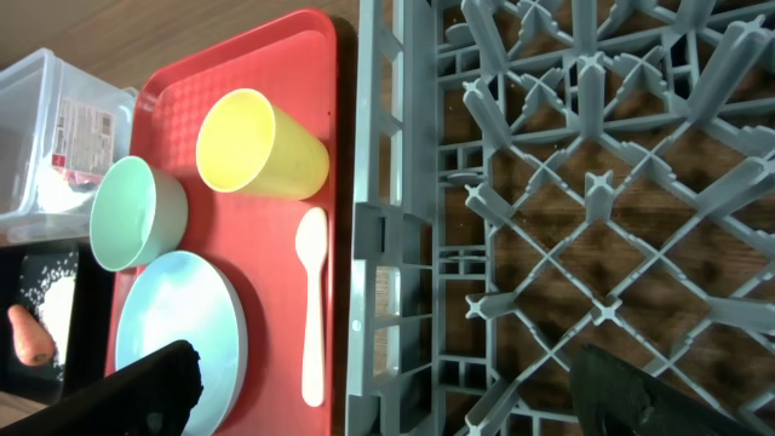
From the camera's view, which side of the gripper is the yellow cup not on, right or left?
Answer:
right
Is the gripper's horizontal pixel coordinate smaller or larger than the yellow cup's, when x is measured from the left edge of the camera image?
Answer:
larger
